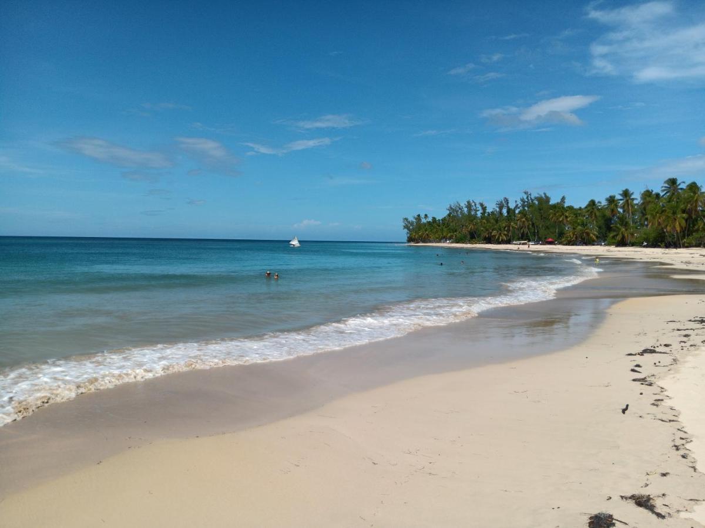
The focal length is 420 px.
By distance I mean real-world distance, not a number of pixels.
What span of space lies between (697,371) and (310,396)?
6.51 meters

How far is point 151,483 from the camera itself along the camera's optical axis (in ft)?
13.2

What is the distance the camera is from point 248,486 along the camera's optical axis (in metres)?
3.94

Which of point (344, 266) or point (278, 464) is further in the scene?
point (344, 266)

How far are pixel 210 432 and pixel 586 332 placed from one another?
33.5ft

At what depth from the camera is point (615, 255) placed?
59.2 m

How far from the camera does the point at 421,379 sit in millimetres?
7367

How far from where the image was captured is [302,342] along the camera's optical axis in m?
10.4

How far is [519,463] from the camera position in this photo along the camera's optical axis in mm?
4277

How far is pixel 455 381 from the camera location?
7195 millimetres

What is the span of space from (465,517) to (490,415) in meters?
2.35

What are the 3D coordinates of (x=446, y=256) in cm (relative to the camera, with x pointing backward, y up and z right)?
(-7012, 124, 1589)

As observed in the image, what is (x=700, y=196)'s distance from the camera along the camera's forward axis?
60875 mm

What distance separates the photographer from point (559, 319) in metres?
13.4

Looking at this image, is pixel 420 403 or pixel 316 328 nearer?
pixel 420 403

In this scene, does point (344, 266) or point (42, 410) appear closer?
point (42, 410)

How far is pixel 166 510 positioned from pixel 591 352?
8.74 m

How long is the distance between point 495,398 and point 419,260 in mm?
53563

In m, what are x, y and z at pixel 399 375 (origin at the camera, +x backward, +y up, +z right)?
(-7.70, -2.06, 0.86)

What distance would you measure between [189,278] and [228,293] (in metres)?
8.33

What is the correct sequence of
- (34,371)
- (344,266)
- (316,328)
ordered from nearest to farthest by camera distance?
(34,371), (316,328), (344,266)

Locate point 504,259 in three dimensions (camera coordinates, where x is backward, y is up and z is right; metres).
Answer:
(-57.72, 0.69, 21.14)

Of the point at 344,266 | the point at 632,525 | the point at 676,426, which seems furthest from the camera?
the point at 344,266
